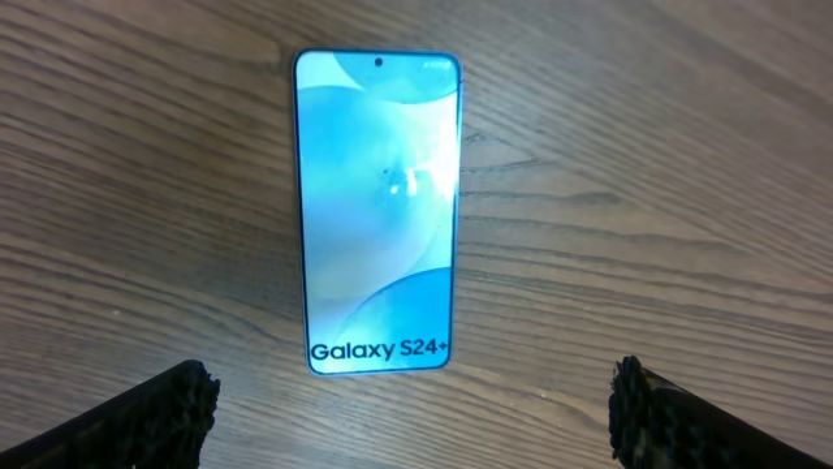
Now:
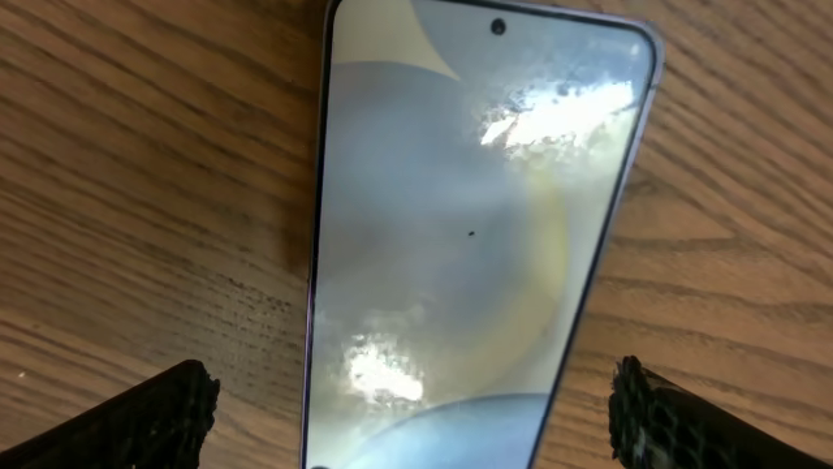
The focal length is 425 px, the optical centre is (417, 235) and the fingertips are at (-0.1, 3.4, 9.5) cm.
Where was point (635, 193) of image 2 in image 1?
[472, 141]
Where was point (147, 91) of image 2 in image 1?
[196, 117]
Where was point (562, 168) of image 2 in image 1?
[426, 132]
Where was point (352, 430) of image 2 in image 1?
[336, 315]
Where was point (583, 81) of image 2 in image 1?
[426, 83]
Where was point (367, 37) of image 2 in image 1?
[314, 74]
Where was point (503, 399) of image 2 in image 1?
[422, 274]
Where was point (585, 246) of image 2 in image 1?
[449, 175]
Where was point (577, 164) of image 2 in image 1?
[433, 128]
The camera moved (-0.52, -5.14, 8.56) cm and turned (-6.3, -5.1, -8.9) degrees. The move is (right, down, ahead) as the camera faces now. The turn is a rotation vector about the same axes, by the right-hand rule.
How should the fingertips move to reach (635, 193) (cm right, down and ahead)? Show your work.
Same point in image 1: (472, 141)
Lens distortion: small
Corrected for the turn = (472, 141) rotated by (6.3, 5.1, 8.9) degrees = (532, 102)
Shift in x = 532 - 635 = -103 px
Pixels from centre = 532 - 417 = 115 px
Depth = (focal length × move right - pixels from centre × move ahead) / shift = (425 × (-0.52) - 115 × 8.56) / (-103) = (-221 - 984.4) / (-103) = -1205.4 / (-103) = 11.7 cm
Right of the camera = (x - centre x) × depth / focal length = (635 - 417) × 11.7 / 425 = 6.0 cm
Down from the camera = (y - centre y) × depth / focal length = (193 - 235) × 11.7 / 425 = -1.2 cm
From the fingertips = (right, down, depth) - fingertips = (6.0, -1.2, 11.7) - (-0.1, 3.4, 9.5) = (6.1, -4.6, 2.2) cm
Would the fingertips close on that exact spot? no
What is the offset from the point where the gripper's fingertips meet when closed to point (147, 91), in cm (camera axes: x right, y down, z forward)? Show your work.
Same point in image 1: (196, 117)
Lens distortion: small
Corrected for the turn = (196, 117) rotated by (6.3, 5.1, 8.9) degrees = (258, 40)
Shift in x = 258 - 147 = 111 px
Pixels from centre = 258 - 417 = -159 px
Depth = (focal length × move right - pixels from centre × move ahead) / shift = (425 × (-0.52) - (-159) × 8.56) / 111 = (-221 - (-1361.04)) / 111 = 1140.04 / 111 = 10.3 cm
Right of the camera = (x - centre x) × depth / focal length = (147 - 417) × 10.3 / 425 = -6.5 cm
Down from the camera = (y - centre y) × depth / focal length = (91 - 235) × 10.3 / 425 = -3.5 cm
From the fingertips = (right, down, depth) - fingertips = (-6.5, -3.5, 10.3) - (-0.1, 3.4, 9.5) = (-6.4, -6.9, 0.8) cm
Would the fingertips close on that exact spot? no
